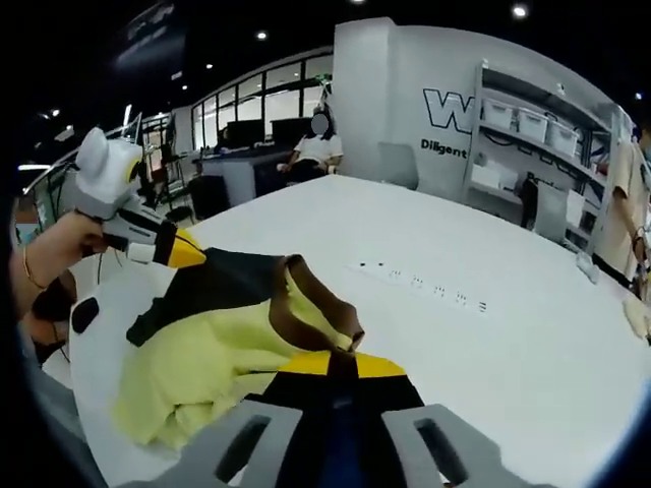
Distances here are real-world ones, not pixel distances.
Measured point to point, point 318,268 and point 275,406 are 31.4 cm apart.
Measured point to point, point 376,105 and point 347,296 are 232.8 cm apart.
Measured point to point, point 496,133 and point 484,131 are 16.9 cm apart.
